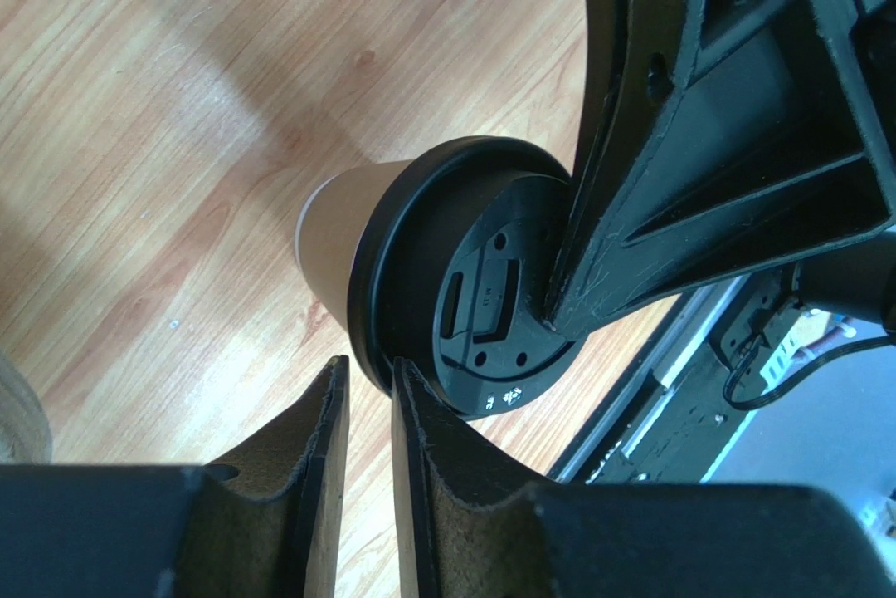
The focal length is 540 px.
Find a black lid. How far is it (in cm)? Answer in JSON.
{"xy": [459, 243], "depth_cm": 13.4}
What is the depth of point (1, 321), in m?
0.189
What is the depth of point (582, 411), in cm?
34.9
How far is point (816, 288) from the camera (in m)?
0.377
